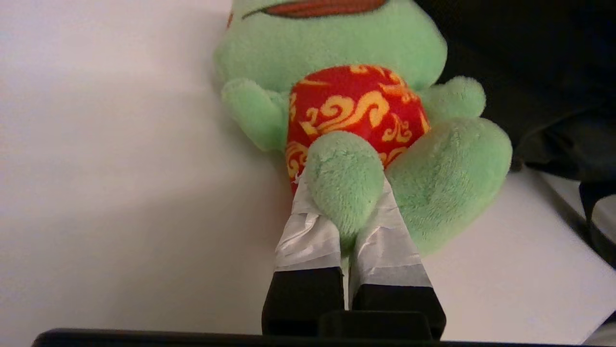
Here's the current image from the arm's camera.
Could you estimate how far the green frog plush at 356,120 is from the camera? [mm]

141 mm

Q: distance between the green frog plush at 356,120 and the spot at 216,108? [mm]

98 mm

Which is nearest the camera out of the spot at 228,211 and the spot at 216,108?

The spot at 228,211

